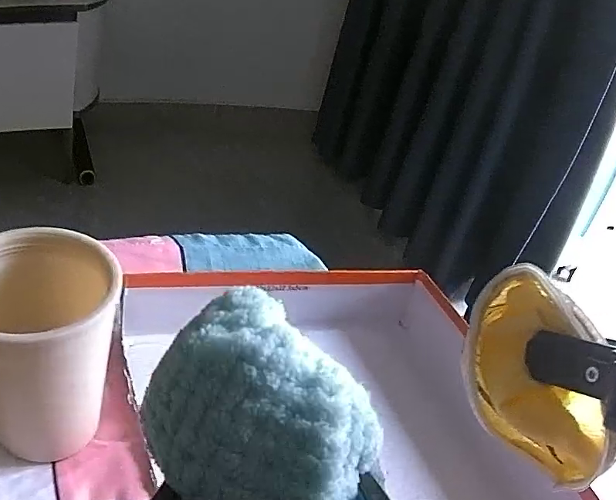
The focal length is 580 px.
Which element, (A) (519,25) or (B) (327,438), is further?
(A) (519,25)

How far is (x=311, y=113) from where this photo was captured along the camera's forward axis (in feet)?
5.934

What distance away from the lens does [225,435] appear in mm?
114

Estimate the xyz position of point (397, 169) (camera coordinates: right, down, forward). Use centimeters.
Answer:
(21.5, -19.9, 138.4)

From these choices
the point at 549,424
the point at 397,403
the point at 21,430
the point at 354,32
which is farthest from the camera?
the point at 354,32

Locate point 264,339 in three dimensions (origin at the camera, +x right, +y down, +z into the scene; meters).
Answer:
(-0.009, 0.019, 0.122)

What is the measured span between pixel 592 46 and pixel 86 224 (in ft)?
3.400

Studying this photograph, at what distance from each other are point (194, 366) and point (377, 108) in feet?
4.636

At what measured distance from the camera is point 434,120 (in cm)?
121.5

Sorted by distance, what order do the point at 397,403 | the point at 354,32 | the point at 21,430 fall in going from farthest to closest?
1. the point at 354,32
2. the point at 397,403
3. the point at 21,430

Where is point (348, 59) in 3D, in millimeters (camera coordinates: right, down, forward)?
(115, -531, 1540)

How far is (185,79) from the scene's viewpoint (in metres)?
1.627

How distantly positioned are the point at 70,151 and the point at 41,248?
45.49 inches

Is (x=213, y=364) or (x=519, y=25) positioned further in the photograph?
(x=519, y=25)

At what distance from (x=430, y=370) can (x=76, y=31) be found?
95.7cm

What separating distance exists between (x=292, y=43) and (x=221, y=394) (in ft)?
5.534

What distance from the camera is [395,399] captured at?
0.382 metres

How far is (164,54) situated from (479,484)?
1.498m

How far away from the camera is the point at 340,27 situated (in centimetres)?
168.2

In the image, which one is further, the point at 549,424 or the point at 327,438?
the point at 549,424

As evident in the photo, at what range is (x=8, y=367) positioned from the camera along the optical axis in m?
0.222

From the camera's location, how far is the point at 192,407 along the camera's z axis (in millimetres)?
117

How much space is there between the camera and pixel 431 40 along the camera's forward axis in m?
1.226
